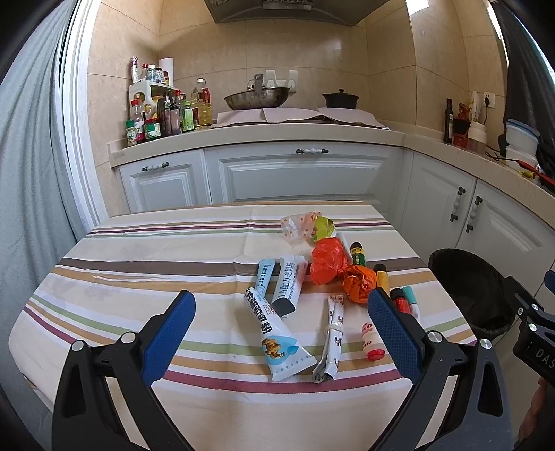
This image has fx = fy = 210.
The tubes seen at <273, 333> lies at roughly 18.3cm from the camera.
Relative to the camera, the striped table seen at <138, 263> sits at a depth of 31.1cm.
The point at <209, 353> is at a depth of 18.5cm.
